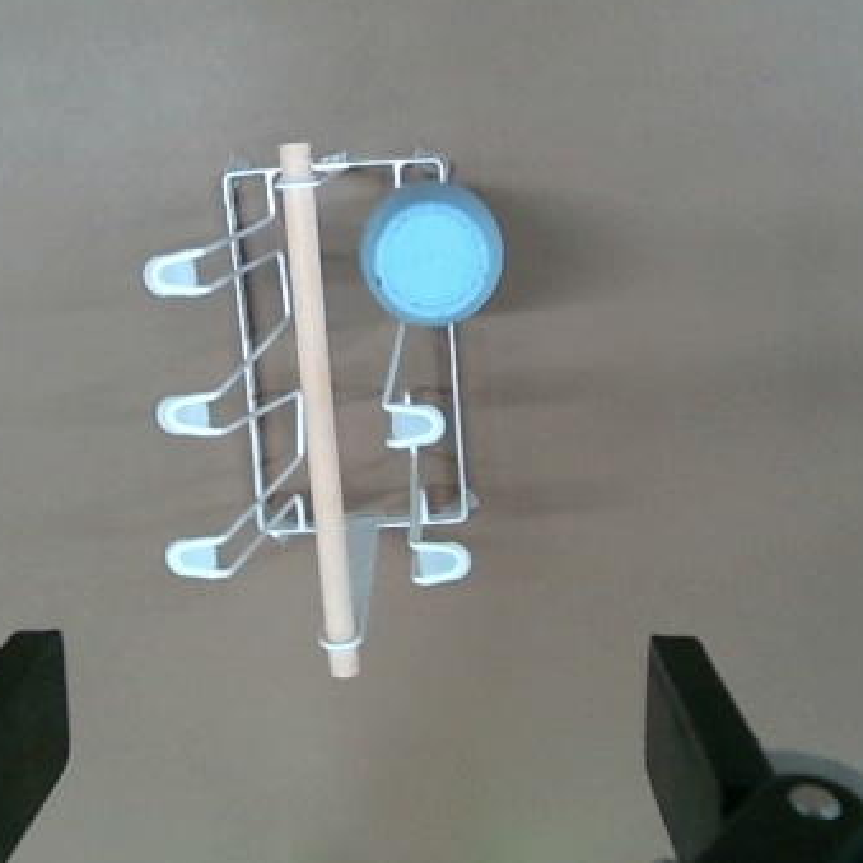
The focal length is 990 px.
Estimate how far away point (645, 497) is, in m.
0.630
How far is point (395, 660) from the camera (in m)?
0.654
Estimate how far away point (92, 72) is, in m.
0.586
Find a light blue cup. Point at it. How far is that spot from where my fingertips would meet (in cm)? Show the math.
Where the fingertips would meet: at (355, 694), depth ≈ 16.4 cm
Light blue cup: at (428, 248), depth ≈ 44.1 cm
Forward = object depth - fingertip depth = 44.1 - 16.4 = 27.7 cm
Right of the fingertips ≈ 1.5 cm
Down from the fingertips ≈ -9.5 cm
Total distance = sqrt(forward^2 + right^2 + down^2) = sqrt(27.7^2 + 1.5^2 + (-9.5)^2) = 29.3 cm
